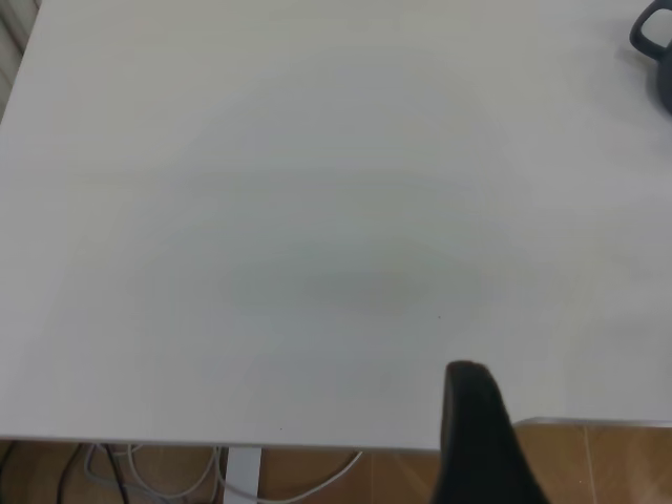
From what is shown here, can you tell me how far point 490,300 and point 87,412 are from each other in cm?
32.2

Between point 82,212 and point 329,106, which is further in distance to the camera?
point 329,106

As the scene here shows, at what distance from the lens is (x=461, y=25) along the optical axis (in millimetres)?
644

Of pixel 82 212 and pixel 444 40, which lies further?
pixel 444 40

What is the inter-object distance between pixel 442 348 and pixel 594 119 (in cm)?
26.4

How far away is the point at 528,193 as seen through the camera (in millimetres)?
559

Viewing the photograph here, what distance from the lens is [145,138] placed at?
59.6 centimetres

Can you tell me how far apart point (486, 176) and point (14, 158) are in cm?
42.6

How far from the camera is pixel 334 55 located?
63.2 cm

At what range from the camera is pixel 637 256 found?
20.86 inches

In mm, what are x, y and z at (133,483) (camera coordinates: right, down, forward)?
(-521, 558, 1616)

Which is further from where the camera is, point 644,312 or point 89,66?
point 89,66

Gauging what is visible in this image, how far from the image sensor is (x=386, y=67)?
0.62 metres

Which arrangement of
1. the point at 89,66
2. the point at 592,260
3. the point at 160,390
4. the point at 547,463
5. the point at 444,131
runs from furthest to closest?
1. the point at 547,463
2. the point at 89,66
3. the point at 444,131
4. the point at 592,260
5. the point at 160,390

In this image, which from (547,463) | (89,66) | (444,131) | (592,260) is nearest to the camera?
(592,260)

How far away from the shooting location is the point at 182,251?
0.54m

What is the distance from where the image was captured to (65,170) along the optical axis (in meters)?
0.58

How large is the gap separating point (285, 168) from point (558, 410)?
11.92 inches

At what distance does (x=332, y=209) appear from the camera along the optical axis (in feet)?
1.83

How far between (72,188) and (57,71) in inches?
5.48

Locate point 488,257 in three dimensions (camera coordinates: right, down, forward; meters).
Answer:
(0.121, -0.002, 0.534)

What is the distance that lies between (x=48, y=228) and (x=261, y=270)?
0.622 feet

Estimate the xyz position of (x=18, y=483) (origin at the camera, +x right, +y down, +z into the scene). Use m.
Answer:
(-0.814, 0.562, 1.625)
